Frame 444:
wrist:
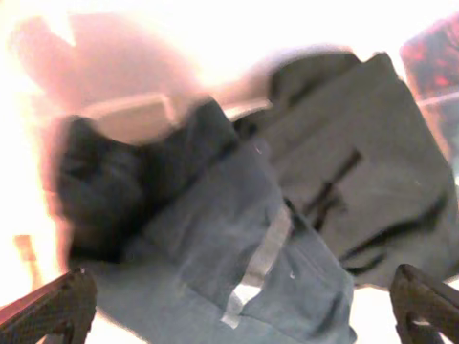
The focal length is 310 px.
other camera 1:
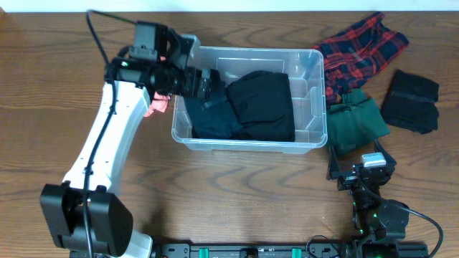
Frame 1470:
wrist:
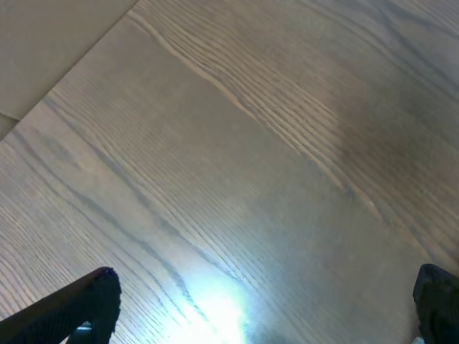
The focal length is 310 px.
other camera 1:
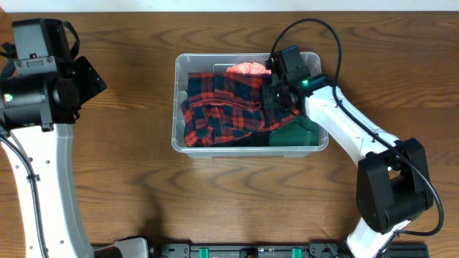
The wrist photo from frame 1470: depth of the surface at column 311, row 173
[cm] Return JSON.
{"answer_cm": 42.1}
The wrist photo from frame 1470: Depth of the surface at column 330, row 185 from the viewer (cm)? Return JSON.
{"answer_cm": 41.3}
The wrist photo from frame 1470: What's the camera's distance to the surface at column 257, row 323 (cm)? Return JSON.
{"answer_cm": 39.0}
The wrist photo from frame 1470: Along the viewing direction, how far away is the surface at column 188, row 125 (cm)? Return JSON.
{"answer_cm": 46.6}
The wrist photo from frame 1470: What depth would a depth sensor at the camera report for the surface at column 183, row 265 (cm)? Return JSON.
{"answer_cm": 42.1}
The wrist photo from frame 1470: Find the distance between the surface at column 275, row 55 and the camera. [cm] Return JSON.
{"answer_cm": 46.7}
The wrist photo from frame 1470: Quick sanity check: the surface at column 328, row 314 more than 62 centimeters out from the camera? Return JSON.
{"answer": false}
